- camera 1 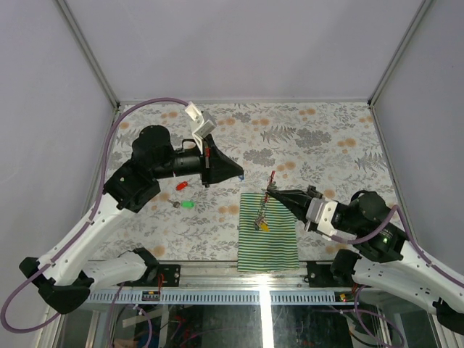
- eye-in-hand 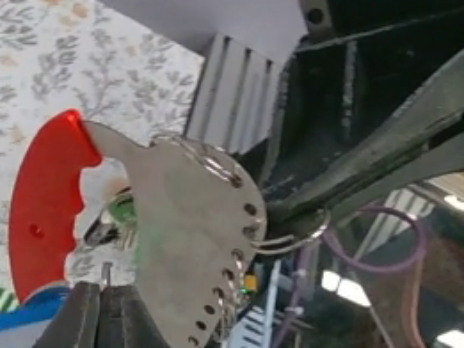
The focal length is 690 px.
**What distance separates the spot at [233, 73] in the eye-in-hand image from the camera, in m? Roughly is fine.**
0.83 metres

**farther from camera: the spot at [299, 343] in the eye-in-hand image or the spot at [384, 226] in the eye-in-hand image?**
the spot at [384, 226] in the eye-in-hand image

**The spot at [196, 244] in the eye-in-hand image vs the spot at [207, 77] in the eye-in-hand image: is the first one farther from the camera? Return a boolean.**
false

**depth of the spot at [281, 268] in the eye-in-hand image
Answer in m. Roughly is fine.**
0.70 metres

